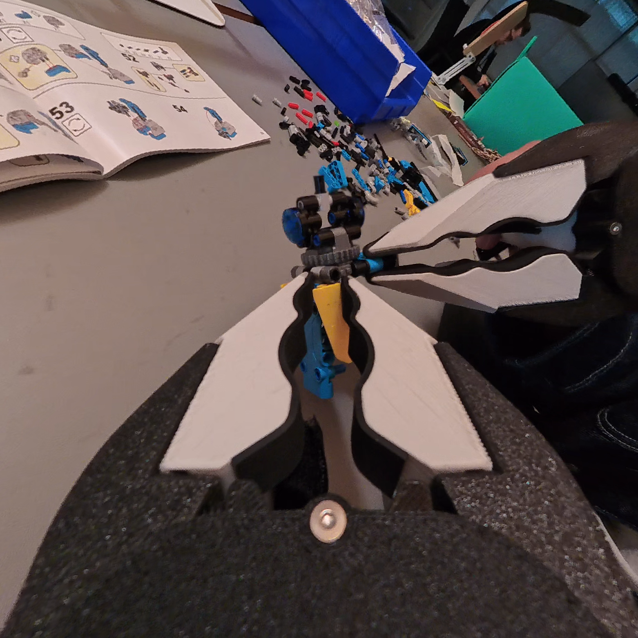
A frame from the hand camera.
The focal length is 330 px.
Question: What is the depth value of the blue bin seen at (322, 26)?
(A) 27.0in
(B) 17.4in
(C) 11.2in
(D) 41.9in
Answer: B

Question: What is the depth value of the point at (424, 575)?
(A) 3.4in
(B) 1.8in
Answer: B

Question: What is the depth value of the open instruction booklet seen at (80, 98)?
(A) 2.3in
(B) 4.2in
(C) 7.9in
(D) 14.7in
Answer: C

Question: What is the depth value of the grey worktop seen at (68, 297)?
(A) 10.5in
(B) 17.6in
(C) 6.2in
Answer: C

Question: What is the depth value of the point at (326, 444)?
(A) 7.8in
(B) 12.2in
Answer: A

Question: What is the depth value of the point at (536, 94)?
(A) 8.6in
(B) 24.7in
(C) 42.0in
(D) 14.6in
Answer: C

